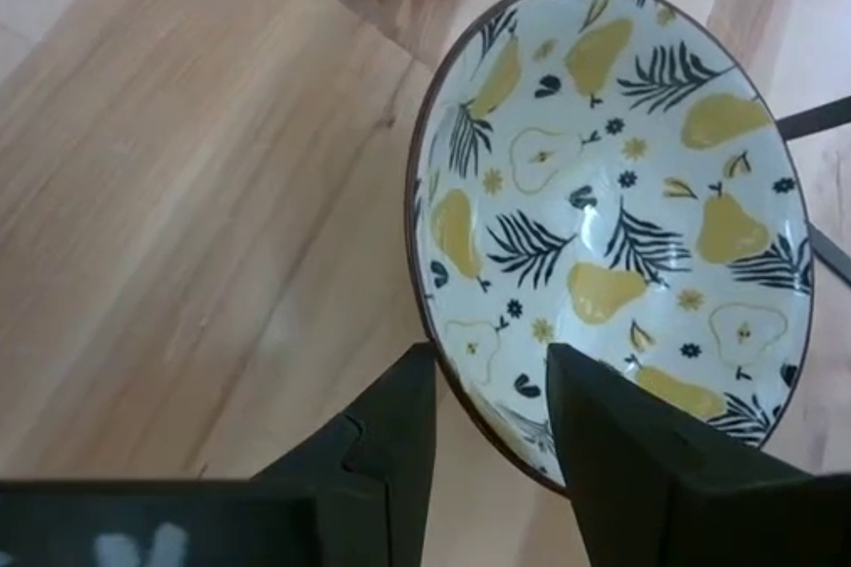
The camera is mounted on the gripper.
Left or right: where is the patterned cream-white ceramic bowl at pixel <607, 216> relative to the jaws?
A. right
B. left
A
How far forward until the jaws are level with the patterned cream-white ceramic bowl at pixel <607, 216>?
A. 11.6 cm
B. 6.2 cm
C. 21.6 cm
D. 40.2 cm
B
